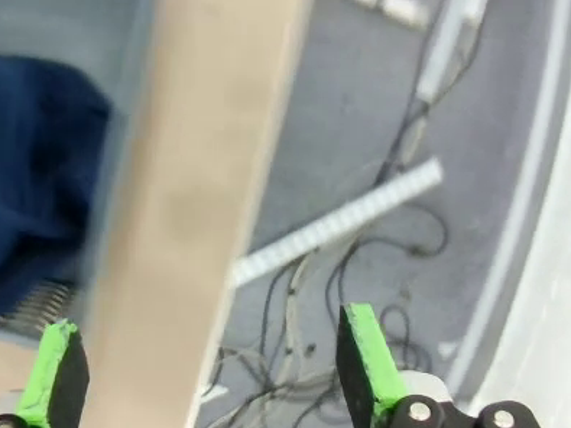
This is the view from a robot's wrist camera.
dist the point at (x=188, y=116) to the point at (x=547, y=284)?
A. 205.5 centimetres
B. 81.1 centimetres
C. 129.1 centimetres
C
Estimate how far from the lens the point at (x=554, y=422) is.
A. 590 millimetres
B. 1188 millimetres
B
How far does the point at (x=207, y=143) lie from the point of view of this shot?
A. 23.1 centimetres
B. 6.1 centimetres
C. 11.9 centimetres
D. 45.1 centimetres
D
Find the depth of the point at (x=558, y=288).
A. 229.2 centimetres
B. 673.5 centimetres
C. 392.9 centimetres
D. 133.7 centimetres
D
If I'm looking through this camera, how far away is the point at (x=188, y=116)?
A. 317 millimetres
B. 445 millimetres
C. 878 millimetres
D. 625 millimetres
B
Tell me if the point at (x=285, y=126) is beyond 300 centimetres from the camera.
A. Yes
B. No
B
